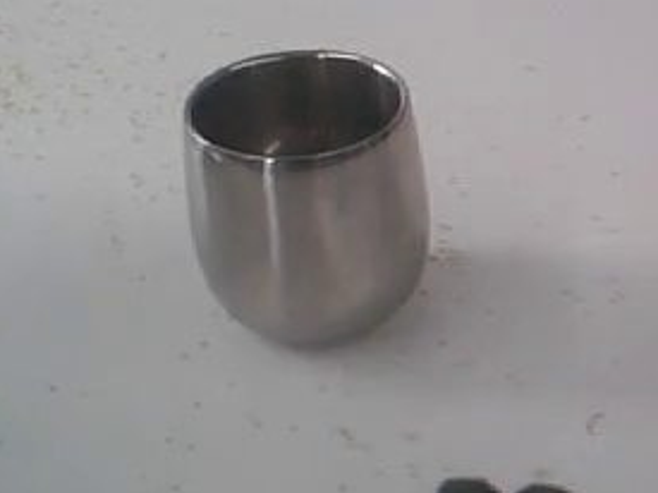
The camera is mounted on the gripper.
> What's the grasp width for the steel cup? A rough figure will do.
7 cm
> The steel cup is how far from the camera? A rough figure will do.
35 cm
